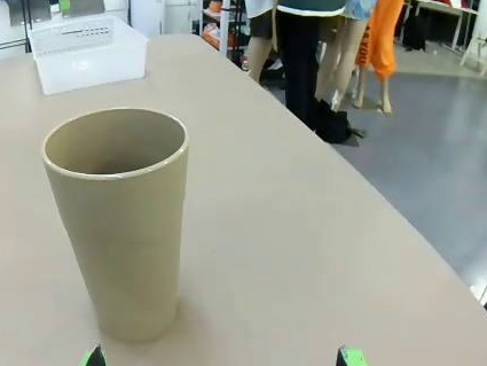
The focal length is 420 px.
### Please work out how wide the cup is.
~2.9 inches

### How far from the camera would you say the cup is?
~8.6 inches

